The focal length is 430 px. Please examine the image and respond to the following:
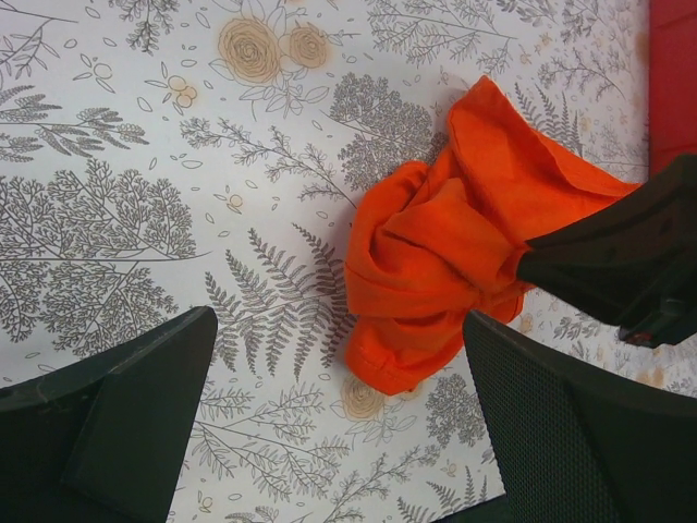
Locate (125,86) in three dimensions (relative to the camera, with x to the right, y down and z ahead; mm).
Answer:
(-114, -95, 225)

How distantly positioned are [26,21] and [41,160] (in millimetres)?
66

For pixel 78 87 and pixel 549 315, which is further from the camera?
pixel 549 315

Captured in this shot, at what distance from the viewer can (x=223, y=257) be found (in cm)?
25.2

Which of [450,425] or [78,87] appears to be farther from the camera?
[450,425]

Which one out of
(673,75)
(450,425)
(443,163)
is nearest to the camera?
(443,163)

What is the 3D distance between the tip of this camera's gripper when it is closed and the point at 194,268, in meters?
0.126

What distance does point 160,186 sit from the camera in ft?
0.769

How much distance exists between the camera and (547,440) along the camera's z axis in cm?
8.7

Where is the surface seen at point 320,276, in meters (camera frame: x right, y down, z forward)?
(-0.013, 0.007, 0.286)

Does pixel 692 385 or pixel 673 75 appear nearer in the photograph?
pixel 673 75

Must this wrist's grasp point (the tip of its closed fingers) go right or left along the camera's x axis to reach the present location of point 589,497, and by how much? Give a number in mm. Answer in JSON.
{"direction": "right", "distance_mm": 44}

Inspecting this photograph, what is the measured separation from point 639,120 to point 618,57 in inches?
3.13

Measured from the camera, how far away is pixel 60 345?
211mm

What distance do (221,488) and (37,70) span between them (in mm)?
245

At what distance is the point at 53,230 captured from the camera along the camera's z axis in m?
0.209

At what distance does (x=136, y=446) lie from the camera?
94mm

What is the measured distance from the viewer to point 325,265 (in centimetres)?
28.7

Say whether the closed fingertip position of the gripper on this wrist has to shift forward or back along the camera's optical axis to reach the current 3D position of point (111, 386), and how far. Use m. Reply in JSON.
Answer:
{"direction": "back", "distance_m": 0.066}

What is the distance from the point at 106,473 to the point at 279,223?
200mm

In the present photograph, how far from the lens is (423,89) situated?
1.079ft

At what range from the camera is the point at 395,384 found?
276 mm

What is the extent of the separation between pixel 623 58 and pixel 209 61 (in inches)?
18.68

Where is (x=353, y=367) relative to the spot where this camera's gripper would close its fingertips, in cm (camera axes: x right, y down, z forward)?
(1.0, 4.7, 12.4)

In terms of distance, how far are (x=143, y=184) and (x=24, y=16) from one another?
92 mm

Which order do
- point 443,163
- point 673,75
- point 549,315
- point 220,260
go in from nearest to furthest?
1. point 220,260
2. point 443,163
3. point 549,315
4. point 673,75

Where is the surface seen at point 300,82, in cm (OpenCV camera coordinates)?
(-2.6, -11.9, 27.6)
